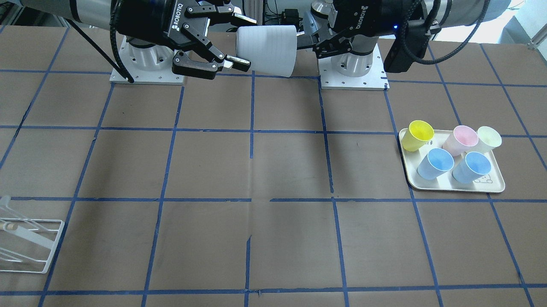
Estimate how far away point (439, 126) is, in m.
1.010
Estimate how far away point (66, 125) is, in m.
0.945
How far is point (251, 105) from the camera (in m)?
1.024
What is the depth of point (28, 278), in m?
0.720
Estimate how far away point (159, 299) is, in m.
0.714
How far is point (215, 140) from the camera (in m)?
0.944
